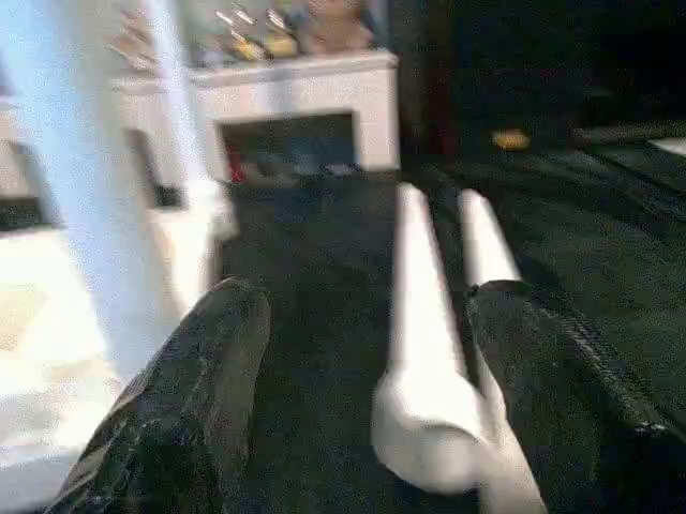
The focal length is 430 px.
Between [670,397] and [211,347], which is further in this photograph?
[670,397]

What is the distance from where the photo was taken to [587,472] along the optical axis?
2.71 inches

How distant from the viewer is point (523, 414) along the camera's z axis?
8.5cm

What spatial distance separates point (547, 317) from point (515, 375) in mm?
16

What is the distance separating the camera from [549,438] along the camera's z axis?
0.257ft

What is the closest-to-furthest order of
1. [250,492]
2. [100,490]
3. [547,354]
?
1. [100,490]
2. [547,354]
3. [250,492]

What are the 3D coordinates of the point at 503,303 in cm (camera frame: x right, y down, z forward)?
(3.5, 1.0, 9.2)

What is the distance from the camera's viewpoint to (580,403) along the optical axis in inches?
2.80

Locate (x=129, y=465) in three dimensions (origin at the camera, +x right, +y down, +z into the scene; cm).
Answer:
(-2.5, 2.5, 5.0)

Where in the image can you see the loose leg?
(423, 320)

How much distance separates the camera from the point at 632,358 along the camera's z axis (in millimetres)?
270

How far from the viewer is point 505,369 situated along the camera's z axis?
0.091m

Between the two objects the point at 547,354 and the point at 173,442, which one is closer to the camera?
the point at 173,442

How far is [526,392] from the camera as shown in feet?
0.277

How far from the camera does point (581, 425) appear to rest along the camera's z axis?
7.1cm
